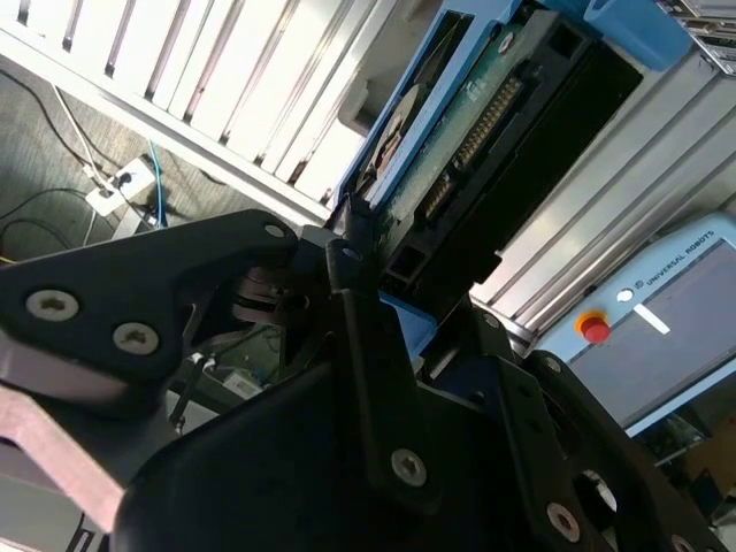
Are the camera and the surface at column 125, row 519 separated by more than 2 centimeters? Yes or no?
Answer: Yes
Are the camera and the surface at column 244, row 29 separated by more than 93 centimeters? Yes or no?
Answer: No
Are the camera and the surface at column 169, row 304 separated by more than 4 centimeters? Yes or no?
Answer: Yes
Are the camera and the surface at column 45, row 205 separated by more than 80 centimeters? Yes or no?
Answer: Yes
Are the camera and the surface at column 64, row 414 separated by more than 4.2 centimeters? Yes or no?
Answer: Yes
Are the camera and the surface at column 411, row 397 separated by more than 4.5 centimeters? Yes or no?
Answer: Yes
